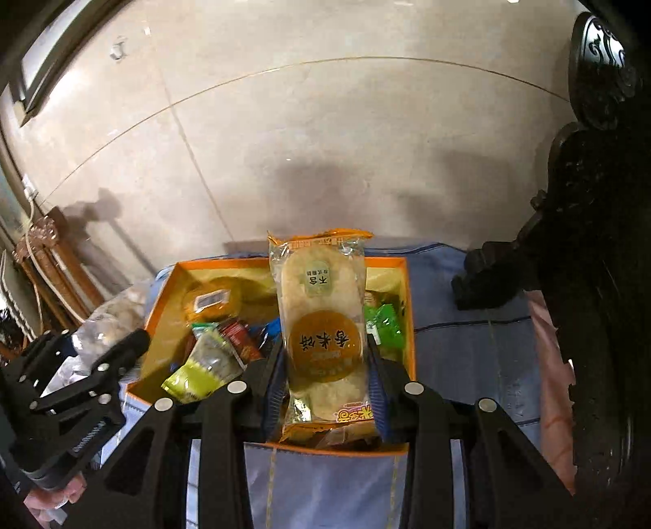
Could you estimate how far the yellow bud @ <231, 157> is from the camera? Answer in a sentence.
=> I don't see a yellow bud.
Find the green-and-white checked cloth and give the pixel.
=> I don't see the green-and-white checked cloth anywhere in the frame.
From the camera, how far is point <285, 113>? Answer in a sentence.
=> Point <285, 113> is at a depth of 24.0 centimeters.
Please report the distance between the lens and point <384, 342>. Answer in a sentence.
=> Point <384, 342> appears at a camera distance of 27.3 centimeters.
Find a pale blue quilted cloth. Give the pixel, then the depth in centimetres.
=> <464, 350>, 31.2 centimeters
